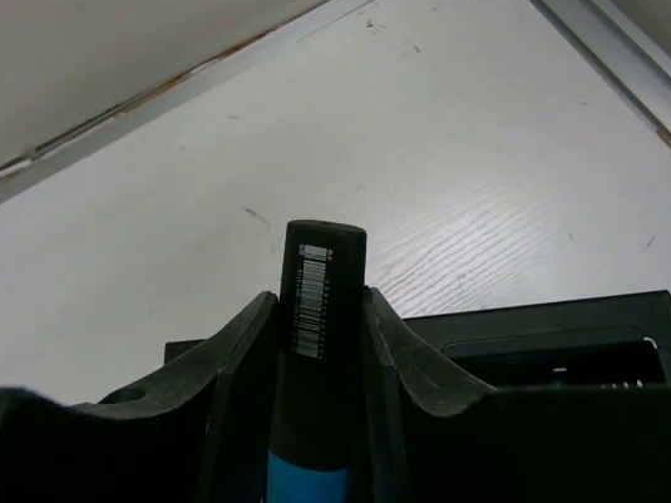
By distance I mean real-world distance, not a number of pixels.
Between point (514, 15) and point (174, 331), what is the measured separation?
0.334 meters

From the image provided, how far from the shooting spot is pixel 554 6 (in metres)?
0.369

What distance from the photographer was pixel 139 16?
0.363 metres

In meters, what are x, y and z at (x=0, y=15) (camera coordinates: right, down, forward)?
(-0.221, -0.156, 0.321)

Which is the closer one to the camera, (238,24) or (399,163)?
(399,163)

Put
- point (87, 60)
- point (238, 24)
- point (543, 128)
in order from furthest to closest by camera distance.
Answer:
1. point (238, 24)
2. point (87, 60)
3. point (543, 128)

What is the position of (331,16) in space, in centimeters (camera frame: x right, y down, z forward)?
(-0.3, -19.0, 39.4)

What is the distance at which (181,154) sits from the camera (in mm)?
374

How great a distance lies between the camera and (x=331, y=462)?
0.143m

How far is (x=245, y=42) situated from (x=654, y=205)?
1.083ft

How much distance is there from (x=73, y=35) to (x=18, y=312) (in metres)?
0.205

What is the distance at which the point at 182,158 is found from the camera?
1.224 feet

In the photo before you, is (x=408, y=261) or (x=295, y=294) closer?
(x=295, y=294)

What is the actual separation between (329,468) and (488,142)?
0.845 feet

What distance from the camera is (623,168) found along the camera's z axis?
314 mm

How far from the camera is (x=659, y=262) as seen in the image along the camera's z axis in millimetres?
293

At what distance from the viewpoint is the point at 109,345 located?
1.105 feet

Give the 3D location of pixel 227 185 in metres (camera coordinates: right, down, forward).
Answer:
(-0.078, -0.048, 0.359)

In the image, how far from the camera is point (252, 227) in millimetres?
345

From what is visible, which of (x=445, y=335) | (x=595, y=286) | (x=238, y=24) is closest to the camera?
(x=445, y=335)

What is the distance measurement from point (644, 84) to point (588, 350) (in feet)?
0.870

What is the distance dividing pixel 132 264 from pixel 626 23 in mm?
404

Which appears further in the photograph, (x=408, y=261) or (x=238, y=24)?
(x=238, y=24)
